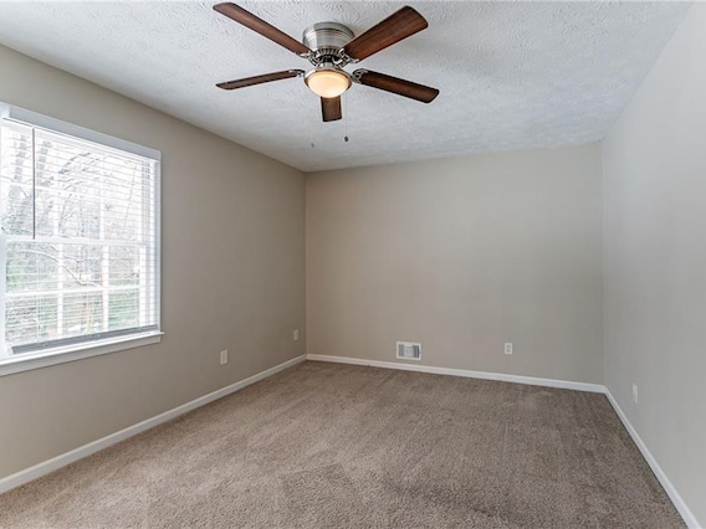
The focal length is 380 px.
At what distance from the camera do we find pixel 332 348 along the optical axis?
4.97 meters

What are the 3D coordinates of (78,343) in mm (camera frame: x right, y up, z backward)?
(-1814, -523, -2567)

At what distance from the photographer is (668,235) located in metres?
2.05

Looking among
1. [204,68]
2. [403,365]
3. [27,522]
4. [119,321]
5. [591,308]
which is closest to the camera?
[27,522]

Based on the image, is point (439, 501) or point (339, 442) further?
point (339, 442)

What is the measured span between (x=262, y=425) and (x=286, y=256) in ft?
7.07

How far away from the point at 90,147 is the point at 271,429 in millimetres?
2386

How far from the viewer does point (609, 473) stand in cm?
225

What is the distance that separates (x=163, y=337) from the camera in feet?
10.2

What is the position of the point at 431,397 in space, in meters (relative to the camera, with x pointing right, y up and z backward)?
(0.75, -1.27, -3.59)

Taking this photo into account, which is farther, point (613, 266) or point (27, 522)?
point (613, 266)

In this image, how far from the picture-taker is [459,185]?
14.0 ft

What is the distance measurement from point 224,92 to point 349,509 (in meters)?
2.76

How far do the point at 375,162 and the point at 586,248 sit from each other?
2.46m

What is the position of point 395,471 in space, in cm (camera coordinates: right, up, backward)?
(27, -127, -234)

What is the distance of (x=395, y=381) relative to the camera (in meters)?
4.10

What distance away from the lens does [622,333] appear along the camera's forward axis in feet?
9.87

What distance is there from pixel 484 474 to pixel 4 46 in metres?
3.71

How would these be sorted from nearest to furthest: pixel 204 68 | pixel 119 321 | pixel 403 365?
pixel 204 68, pixel 119 321, pixel 403 365

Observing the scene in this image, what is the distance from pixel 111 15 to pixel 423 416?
10.9 ft

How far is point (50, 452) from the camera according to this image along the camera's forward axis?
7.79 ft

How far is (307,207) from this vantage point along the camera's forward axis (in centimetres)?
509
